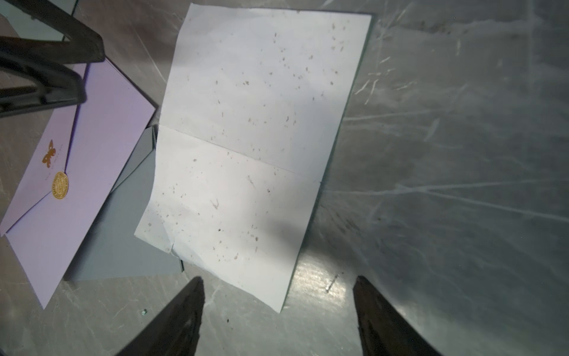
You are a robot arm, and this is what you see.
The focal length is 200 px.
**Which side of the image, left or right, is farther from the purple envelope?**
Right

**To slide the purple envelope to the nearest side edge of the photo, which way should it move, left or right?**
Left

**Would swinging the camera left bring the gold seal closer to the middle of the image?**
Yes

**If one sentence says the gold seal is not left of centre and another says the gold seal is not right of centre, which sentence is correct, the second or the first?**
The second

